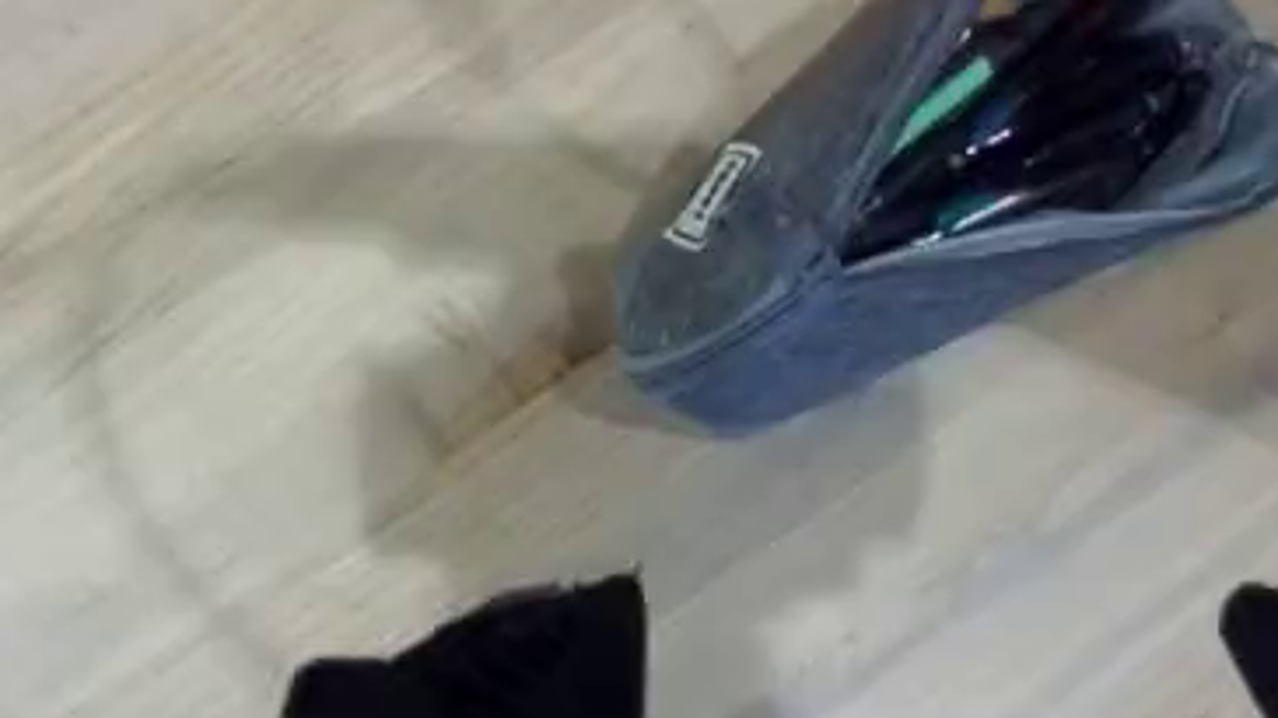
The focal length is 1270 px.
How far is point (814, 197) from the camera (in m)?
0.358
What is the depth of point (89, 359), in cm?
41.9
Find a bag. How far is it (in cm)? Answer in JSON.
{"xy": [943, 243], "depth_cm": 36.4}
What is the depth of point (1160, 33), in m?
0.427
